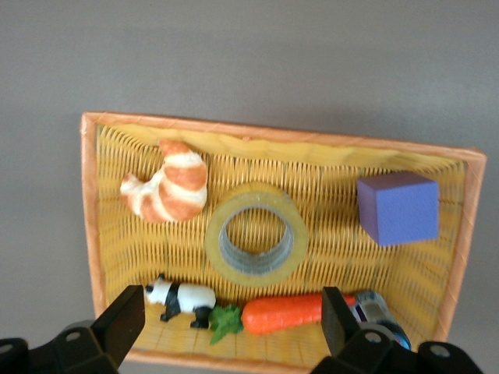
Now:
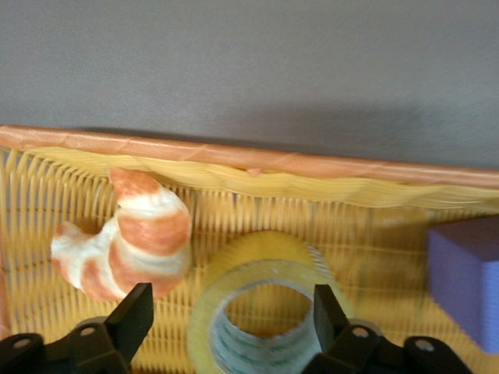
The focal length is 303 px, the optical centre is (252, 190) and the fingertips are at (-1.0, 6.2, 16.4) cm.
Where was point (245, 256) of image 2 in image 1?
[241, 192]
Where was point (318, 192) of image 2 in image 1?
[285, 154]
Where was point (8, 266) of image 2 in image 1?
[99, 197]
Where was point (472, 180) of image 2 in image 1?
[369, 143]
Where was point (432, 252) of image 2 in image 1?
[359, 194]
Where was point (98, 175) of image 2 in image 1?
[148, 145]
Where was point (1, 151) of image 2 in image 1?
[98, 126]
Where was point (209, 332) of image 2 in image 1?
[218, 238]
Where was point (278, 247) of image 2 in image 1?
[261, 188]
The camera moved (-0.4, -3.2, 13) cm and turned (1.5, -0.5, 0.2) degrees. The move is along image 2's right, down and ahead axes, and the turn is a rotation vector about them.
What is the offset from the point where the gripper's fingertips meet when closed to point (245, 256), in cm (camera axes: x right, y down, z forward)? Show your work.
In image 1: (241, 192)
Lens distortion: small
Without the rotation = (241, 192) rotated by (-1.5, 0.5, -0.2) degrees = (244, 200)
Disparity in y = 200 - 256 = -56 px
Pixels from centre = 200 - 190 = 10 px
Depth = (focal length * move down - pixels from centre * move ahead) / disparity = (303 * (-3.2) - 10 * 13) / (-56) = (-969.6 - 130) / (-56) = -1099.6 / (-56) = 19.6 cm
Right of the camera = (x - centre x) * depth / focal length = (245 - 252) * 19.6 / 303 = -0.5 cm
Down from the camera = (y - centre y) * depth / focal length = (256 - 190) * 19.6 / 303 = 4.3 cm
From the fingertips = (right, down, depth) - fingertips = (-0.5, 4.3, 19.6) - (-1.0, 6.2, 16.4) = (0.5, -1.9, 3.2) cm
Between the fingers? no
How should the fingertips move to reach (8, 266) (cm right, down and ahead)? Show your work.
In image 1: (99, 197)
Lens distortion: small
Without the rotation = (99, 197) rotated by (-1.5, 0.5, -0.2) degrees = (102, 205)
Disparity in x = 102 - 8 = 94 px
Pixels from centre = 102 - 252 = -150 px
Depth = (focal length * move right - pixels from centre * move ahead) / disparity = (303 * (-0.4) - (-150) * 13) / 94 = (-121.2 - (-1950)) / 94 = 1828.8 / 94 = 19.5 cm
Right of the camera = (x - centre x) * depth / focal length = (8 - 252) * 19.5 / 303 = -15.7 cm
Down from the camera = (y - centre y) * depth / focal length = (266 - 190) * 19.5 / 303 = 4.9 cm
From the fingertips = (right, down, depth) - fingertips = (-15.7, 4.9, 19.5) - (-1.0, 6.2, 16.4) = (-14.7, -1.3, 3.1) cm
Between the fingers? no
